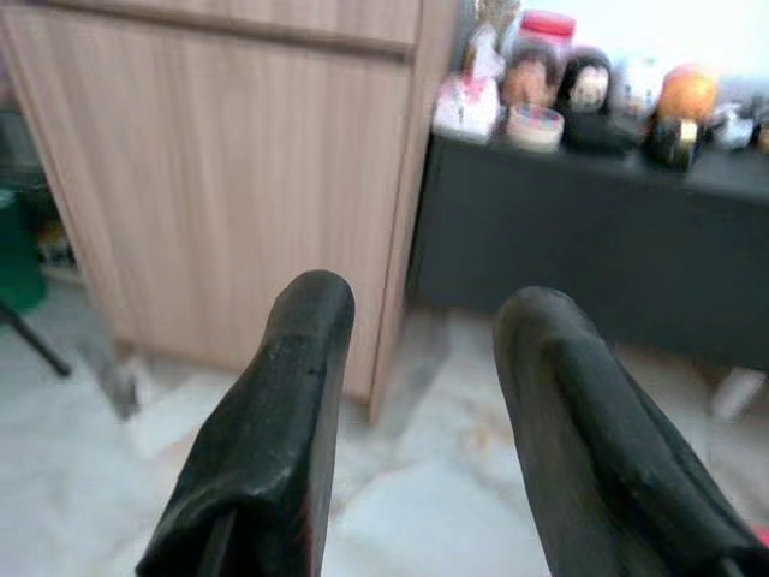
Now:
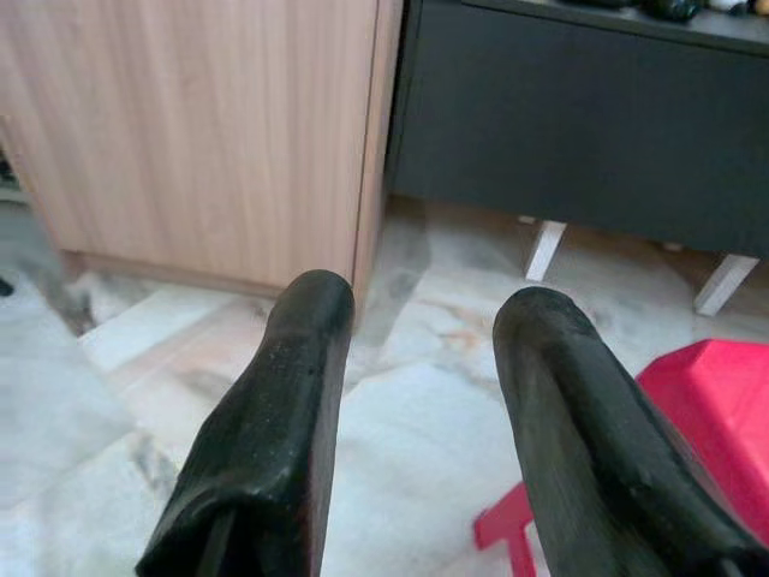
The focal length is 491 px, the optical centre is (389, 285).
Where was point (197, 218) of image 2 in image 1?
[236, 323]
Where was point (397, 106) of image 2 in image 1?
[419, 228]
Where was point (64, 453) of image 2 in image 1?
[105, 540]
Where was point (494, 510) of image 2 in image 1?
out of view
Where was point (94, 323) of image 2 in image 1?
[137, 408]
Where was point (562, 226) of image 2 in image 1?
hidden
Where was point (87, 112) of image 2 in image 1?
[149, 235]
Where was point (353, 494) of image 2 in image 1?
out of view
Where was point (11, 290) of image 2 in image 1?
[69, 371]
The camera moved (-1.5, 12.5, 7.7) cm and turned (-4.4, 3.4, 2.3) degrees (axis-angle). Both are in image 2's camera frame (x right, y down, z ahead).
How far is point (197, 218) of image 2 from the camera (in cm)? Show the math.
Same point in image 1: (236, 323)
Lens distortion: small
Corrected for the turn = (236, 323) rotated by (4.4, -3.4, -2.3) degrees = (205, 292)
Disparity in y = 292 − 218 = 74 px
Pixels from centre = 292 − 285 = 7 px
Depth = (focal length × move down − pixels from centre × move ahead) / disparity = (491 × 12.5 − 7 × 7.7) / 74 = (6137.5 − 53.9) / 74 = 6083.6 / 74 = 82.2 cm
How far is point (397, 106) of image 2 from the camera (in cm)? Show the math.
Same point in image 1: (419, 228)
Lens distortion: small
Corrected for the turn = (419, 228) rotated by (4.4, -3.4, -2.3) degrees = (387, 189)
Disparity in y = 189 − 106 = 83 px
Pixels from centre = 189 − 285 = -96 px
Depth = (focal length × move down − pixels from centre × move ahead) / disparity = (491 × 12.5 − (-96) × 7.7) / 83 = (6137.5 − (-739.2)) / 83 = 6876.7 / 83 = 82.9 cm
